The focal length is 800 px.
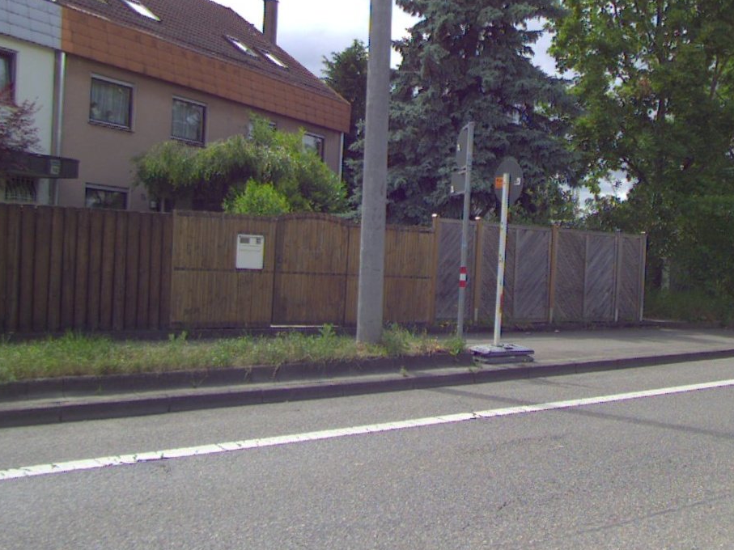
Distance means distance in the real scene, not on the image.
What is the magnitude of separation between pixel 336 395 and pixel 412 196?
8548 mm

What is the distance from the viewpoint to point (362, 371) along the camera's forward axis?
31.2 ft

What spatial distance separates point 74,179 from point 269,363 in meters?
13.1

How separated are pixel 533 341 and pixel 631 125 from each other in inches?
315

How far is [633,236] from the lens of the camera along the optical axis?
16.8 m

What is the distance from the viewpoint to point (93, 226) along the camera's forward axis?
1100cm

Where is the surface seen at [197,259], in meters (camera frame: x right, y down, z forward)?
(-2.48, -0.23, 11.85)

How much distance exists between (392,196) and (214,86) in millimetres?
9298

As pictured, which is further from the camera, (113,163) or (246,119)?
(246,119)

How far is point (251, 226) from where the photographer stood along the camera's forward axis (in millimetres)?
12257

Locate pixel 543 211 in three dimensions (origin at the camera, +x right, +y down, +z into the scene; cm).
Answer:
(404, -140, 1802)

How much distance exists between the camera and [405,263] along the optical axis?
13.8 m

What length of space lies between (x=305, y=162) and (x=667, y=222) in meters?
10.5

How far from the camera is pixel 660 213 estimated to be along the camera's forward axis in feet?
59.6

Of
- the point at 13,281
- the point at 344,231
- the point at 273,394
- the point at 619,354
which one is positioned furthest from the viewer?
the point at 344,231

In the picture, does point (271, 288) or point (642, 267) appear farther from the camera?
point (642, 267)

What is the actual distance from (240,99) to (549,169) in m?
11.1

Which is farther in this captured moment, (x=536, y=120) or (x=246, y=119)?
(x=246, y=119)

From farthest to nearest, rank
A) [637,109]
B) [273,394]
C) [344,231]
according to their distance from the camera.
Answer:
[637,109]
[344,231]
[273,394]

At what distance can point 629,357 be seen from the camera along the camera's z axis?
12265mm

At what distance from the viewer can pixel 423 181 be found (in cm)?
1682

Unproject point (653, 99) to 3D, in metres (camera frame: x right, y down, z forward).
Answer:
(6.80, -4.01, 18.61)

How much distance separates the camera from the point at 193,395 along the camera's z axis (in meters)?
8.05
